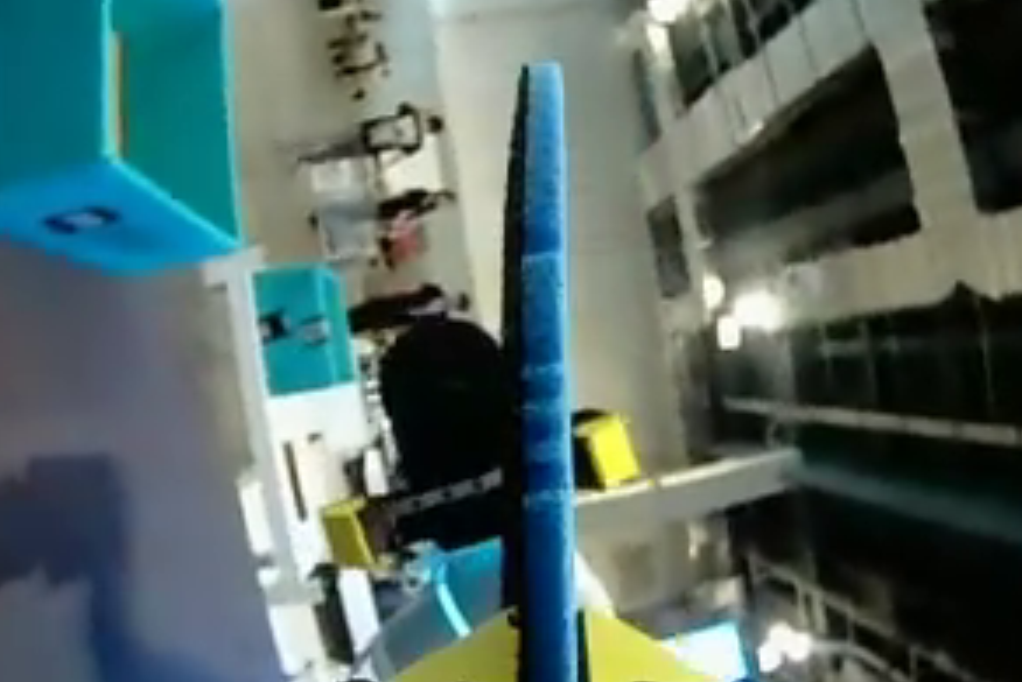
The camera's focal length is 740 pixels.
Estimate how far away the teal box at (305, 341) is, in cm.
164.8
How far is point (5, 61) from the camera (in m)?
0.362
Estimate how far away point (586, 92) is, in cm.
796.4
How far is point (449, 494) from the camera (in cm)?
34.3
